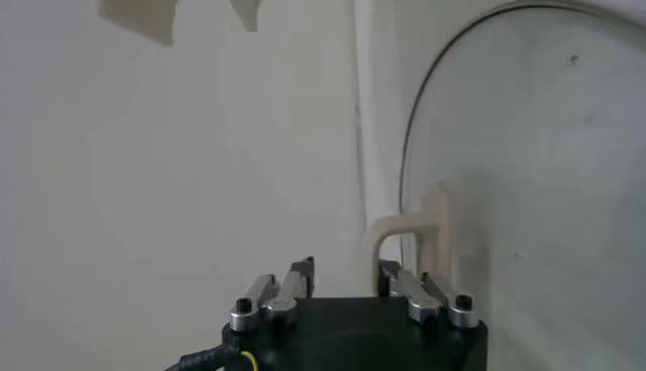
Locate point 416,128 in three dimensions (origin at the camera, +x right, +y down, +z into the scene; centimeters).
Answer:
(7.7, -5.2, 28.5)

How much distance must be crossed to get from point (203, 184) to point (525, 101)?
0.48 meters

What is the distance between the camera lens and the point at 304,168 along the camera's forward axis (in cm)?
53.8

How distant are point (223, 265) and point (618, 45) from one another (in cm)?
55.3

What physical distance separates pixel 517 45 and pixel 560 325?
12.6 cm

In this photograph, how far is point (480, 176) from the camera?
0.626 ft

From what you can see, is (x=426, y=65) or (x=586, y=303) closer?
(x=586, y=303)

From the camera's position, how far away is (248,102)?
51.4 centimetres

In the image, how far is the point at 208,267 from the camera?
55.6 centimetres

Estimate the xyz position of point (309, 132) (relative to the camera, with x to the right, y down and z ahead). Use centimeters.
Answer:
(-2.7, -8.9, 52.9)

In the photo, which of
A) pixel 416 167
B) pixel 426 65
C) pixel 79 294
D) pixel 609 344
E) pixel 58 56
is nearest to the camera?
pixel 609 344

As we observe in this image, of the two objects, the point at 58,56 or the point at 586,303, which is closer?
the point at 586,303

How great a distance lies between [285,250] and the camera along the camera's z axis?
56.1 centimetres

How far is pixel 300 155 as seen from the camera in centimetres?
53.4

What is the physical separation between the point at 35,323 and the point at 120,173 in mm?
303

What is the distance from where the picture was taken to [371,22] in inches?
15.58

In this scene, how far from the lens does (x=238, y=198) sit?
53.9cm
